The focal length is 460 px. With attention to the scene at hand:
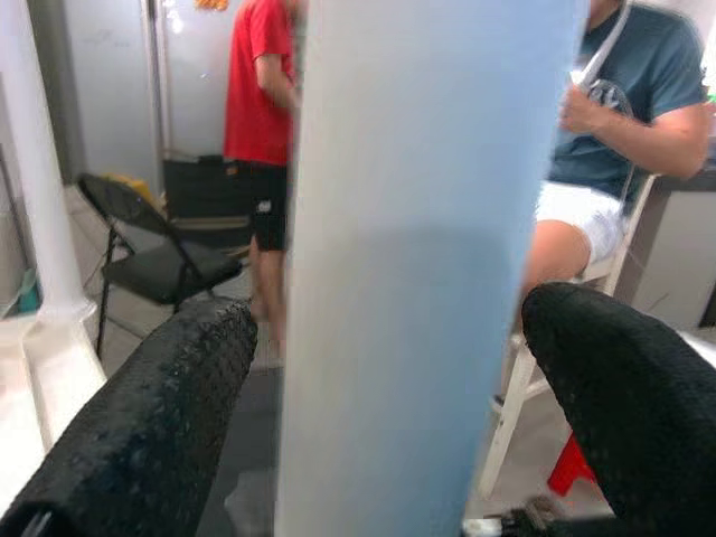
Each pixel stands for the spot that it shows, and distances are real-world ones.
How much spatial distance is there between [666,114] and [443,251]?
1.12m

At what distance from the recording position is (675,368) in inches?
2.52

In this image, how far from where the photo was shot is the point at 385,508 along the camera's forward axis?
82mm

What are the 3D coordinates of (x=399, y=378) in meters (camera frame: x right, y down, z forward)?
(0.006, 0.018, 0.075)

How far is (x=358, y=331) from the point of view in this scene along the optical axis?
0.07 m

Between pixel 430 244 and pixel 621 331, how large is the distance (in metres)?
0.04

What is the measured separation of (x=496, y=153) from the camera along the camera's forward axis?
68mm

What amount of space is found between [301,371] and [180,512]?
1.18 inches

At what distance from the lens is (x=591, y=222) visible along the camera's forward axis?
989mm

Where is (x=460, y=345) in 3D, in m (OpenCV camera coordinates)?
(0.016, 0.012, 0.074)

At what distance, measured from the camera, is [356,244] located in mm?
71

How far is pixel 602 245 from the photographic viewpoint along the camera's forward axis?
101.1cm

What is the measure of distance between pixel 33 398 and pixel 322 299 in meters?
0.47

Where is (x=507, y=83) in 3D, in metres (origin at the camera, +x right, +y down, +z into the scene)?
(0.022, -0.028, 0.067)

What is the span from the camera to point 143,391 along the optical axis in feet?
0.20

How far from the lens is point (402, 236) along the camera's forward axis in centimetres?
6.9

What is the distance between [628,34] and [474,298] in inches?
45.90

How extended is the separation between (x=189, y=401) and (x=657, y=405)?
67 millimetres
